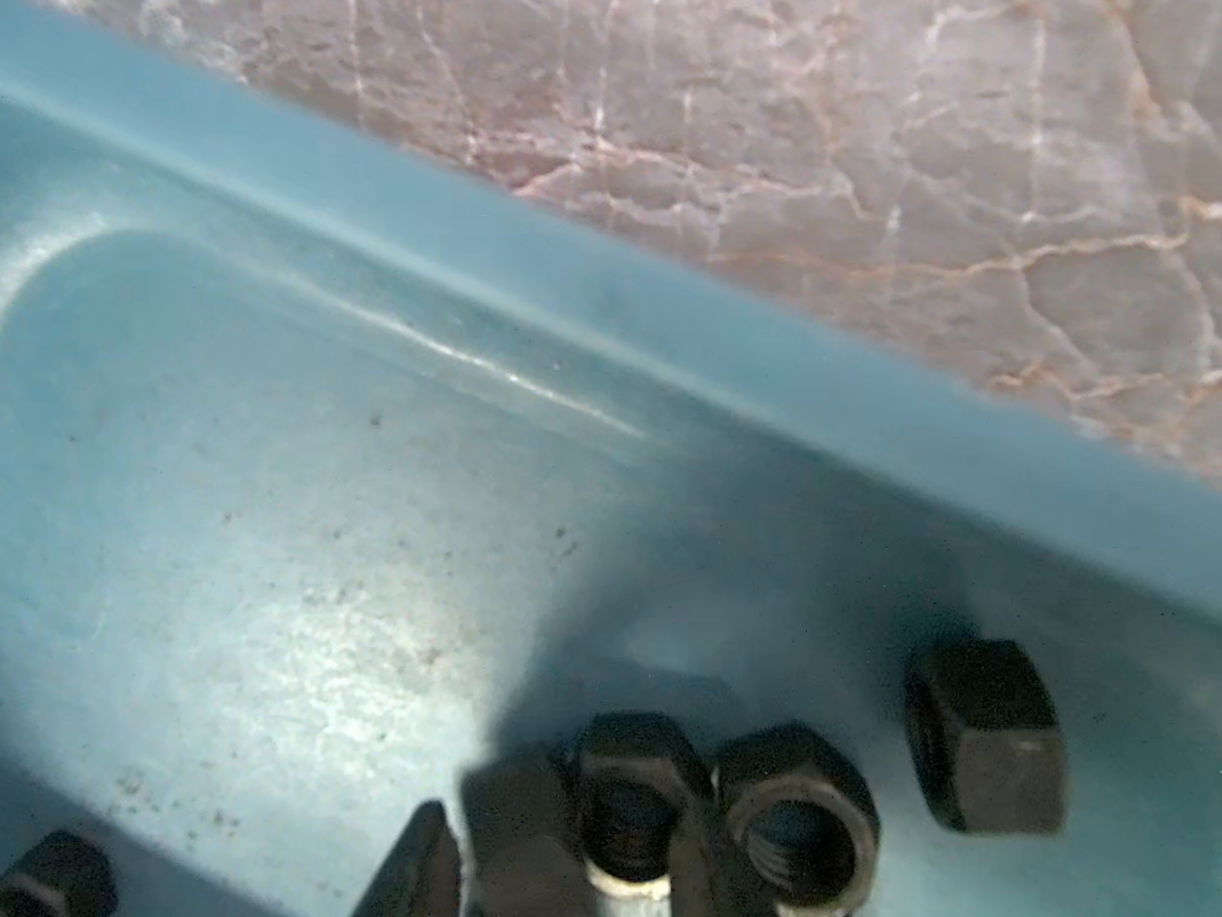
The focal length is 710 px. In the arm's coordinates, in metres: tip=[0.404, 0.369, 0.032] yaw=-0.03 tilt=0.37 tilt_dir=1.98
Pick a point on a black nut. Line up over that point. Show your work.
Black nut: pixel (51, 898)
Going straight down, the gripper lands at: (563, 828)
Offset right in the picture ≈ -0.087 m
Offset up in the picture ≈ -0.023 m
Picture right, in the arm's axes = (cos(yaw), sin(yaw)) = (cos(-0.03), sin(-0.03)) = (1.000, -0.030)
Picture up, in the arm's axes = (-sin(yaw), cos(yaw)) = (0.030, 1.000)
Move = offset right * picture right + offset up * picture up = -0.087 * (1.000, -0.030) + (-0.023) * (0.030, 1.000) = (-0.088, -0.020) m
Goal = tip + move = (0.404, 0.369) + (-0.088, -0.020) = (0.316, 0.349) m
Distance to move = sqrt((-0.088)^2 + (-0.020)^2) = 0.090 m
Lined up before moving (within 0.02 m)? 0.090 >= 0.02, so no
